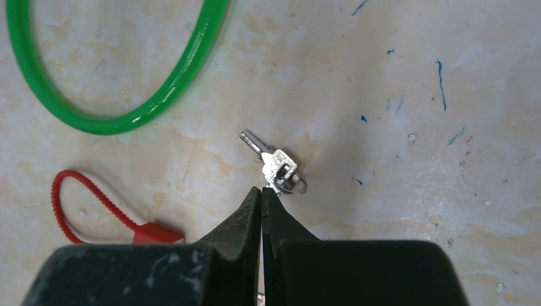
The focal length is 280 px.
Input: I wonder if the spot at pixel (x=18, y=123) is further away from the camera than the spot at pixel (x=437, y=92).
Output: Yes.
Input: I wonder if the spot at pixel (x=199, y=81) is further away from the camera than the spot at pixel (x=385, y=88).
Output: Yes.
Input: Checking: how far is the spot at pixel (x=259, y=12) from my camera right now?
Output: 6.2 in.
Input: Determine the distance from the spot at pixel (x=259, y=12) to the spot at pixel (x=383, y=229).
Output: 5.5 in.
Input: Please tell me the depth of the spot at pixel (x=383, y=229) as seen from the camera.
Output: 5.9 in.
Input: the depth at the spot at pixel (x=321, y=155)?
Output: 6.1 in.
